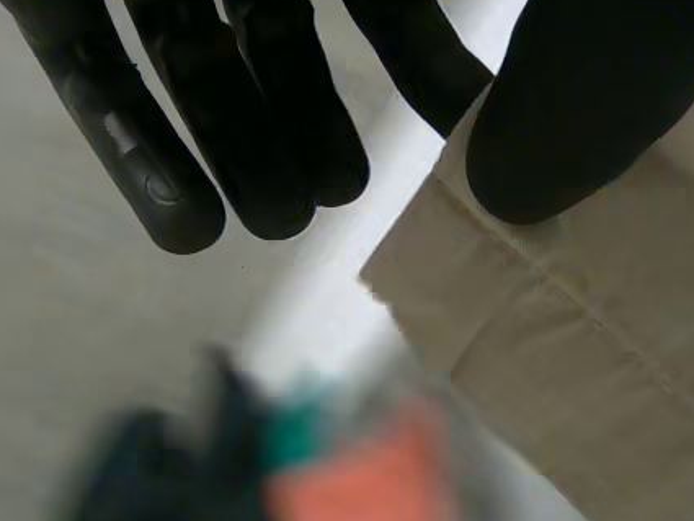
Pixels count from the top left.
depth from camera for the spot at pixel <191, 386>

Approx. 66.1 centimetres

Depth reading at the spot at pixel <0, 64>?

Approx. 53.5 centimetres

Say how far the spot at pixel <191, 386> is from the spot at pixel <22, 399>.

Approx. 15.7 centimetres

